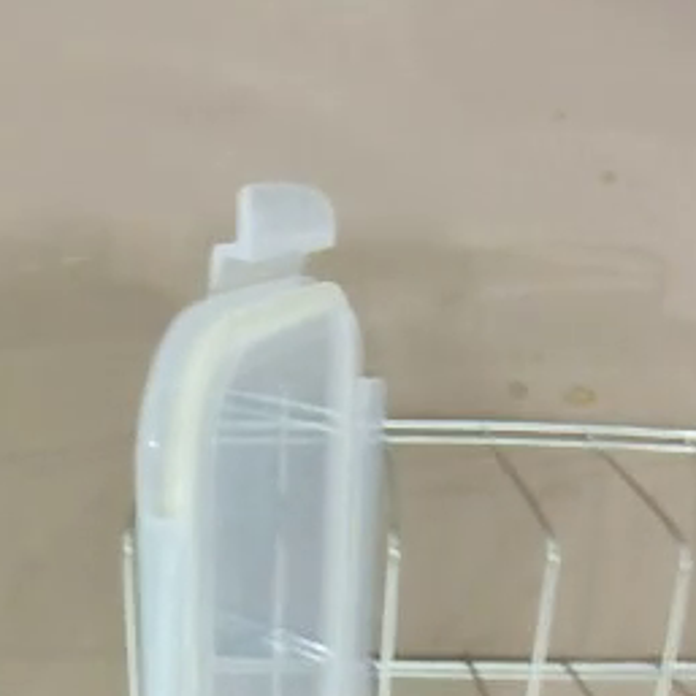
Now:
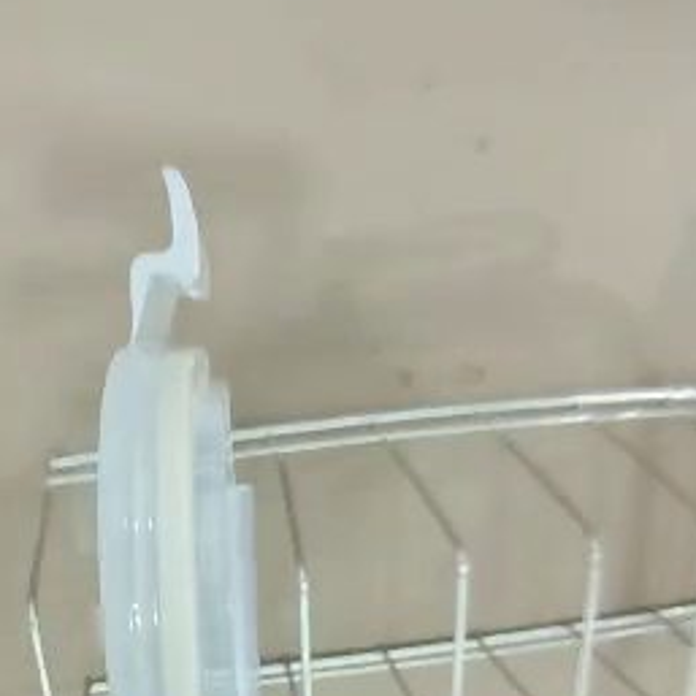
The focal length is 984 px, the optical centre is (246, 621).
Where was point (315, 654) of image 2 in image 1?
[398, 651]
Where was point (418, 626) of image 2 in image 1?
[505, 643]
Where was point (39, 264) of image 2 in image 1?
[179, 235]
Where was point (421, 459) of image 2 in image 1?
[524, 466]
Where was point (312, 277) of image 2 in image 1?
[438, 281]
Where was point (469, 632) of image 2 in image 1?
[553, 655]
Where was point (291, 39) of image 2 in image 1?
[439, 52]
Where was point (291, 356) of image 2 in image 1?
[409, 354]
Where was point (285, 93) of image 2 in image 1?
[429, 102]
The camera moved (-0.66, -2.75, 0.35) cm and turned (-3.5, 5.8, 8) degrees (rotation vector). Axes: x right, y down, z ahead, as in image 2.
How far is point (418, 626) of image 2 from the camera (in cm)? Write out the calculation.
Same point in image 1: (505, 643)
Lens distortion: small
With the camera's turn undone = (505, 643) rotated by (3.5, -5.8, -8) degrees = (398, 554)
Shift in y = 554 - 626 = -72 px
Pixels from centre = 554 - 621 = -67 px
Depth = (focal length * move down - pixels from centre * move ahead) / shift = (984 * (-2.75) - (-67) * 0.35) / (-72) = (-2706 - (-23.45)) / (-72) = -2682.55 / (-72) = 37.3 cm
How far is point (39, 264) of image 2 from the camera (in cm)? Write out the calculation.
Same point in image 1: (179, 235)
Lens distortion: too large to triangulate
Depth ≈ 29.7 cm
